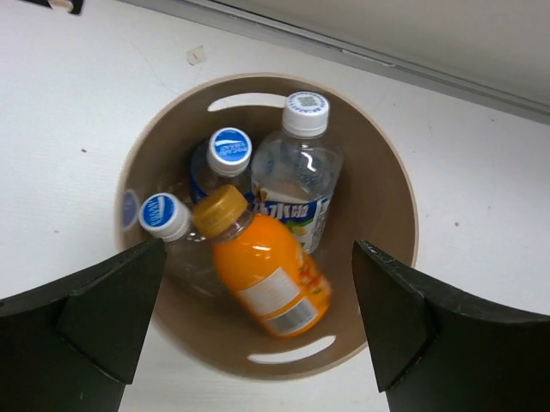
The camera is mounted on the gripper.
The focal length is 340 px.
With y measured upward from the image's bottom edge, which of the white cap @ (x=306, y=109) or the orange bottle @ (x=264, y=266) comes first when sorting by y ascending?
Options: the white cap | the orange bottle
the orange bottle
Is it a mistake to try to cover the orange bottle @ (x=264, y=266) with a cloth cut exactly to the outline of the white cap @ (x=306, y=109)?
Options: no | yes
yes
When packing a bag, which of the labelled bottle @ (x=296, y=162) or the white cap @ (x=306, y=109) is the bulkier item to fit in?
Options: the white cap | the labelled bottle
the labelled bottle
